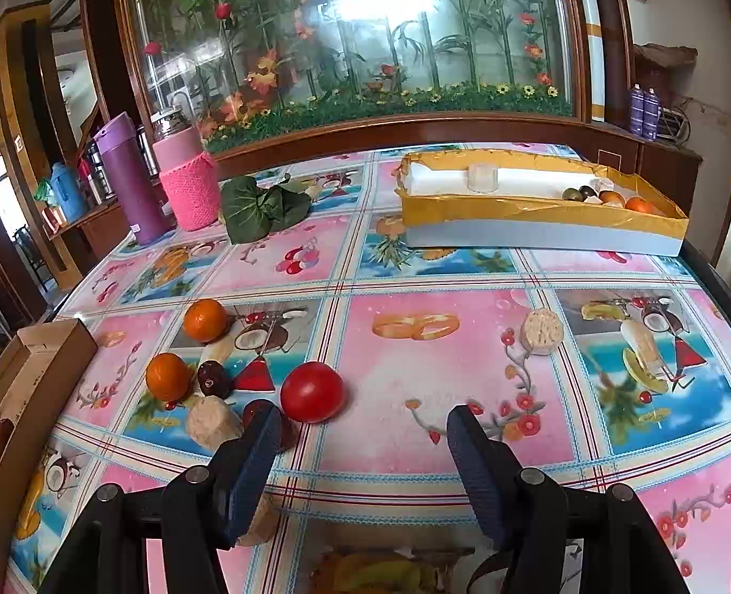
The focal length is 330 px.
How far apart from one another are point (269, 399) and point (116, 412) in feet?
0.429

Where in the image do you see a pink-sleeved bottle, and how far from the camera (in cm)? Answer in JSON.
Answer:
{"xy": [187, 179], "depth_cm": 38.0}

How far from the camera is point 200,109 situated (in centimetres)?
113.6

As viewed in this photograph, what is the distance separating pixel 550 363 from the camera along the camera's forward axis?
16.2cm

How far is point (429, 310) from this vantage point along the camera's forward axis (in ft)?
0.695

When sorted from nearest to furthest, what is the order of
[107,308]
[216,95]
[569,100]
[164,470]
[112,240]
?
[164,470]
[107,308]
[569,100]
[216,95]
[112,240]

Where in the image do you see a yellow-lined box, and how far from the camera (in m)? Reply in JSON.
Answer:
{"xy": [539, 222], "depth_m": 0.232}

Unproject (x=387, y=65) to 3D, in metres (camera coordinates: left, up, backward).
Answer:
(-0.085, 0.891, -1.028)

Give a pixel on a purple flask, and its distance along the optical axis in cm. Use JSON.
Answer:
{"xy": [132, 179], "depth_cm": 39.1}

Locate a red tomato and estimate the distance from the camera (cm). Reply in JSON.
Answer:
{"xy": [313, 391], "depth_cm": 14.7}

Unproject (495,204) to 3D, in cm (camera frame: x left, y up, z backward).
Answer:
(-9.8, 7.1, -22.9)

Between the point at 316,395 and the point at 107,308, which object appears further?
the point at 107,308

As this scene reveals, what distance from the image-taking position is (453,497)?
11.7 cm

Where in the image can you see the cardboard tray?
[9,410]

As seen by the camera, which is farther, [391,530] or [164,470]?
[164,470]

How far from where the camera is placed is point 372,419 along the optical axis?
15.6cm

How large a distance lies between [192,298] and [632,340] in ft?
1.159

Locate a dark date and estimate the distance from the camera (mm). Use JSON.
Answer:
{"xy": [213, 378], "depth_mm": 173}

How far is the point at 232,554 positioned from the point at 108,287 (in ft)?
1.359

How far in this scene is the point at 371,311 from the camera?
22.0 cm

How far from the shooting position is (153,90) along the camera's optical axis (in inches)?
41.17

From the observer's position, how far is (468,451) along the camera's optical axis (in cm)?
9.0

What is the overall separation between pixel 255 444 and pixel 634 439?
0.568ft
